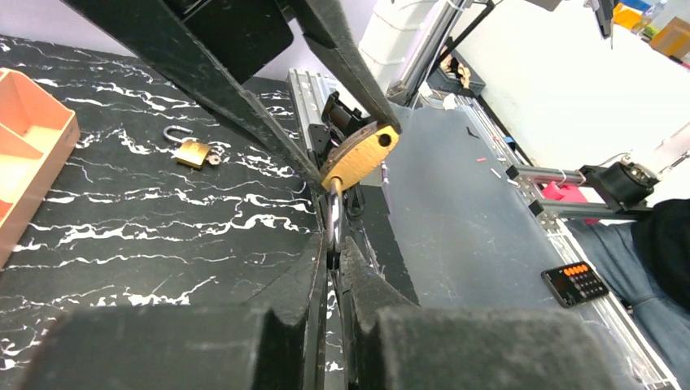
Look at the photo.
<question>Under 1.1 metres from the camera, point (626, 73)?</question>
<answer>No</answer>
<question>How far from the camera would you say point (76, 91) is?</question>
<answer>Around 0.557 metres</answer>
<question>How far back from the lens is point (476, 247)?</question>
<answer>Around 0.648 metres</answer>
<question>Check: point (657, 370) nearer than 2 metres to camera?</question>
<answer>Yes</answer>
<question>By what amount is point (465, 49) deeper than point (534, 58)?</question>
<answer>Around 0.545 metres</answer>
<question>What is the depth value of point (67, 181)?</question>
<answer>Around 0.457 metres</answer>
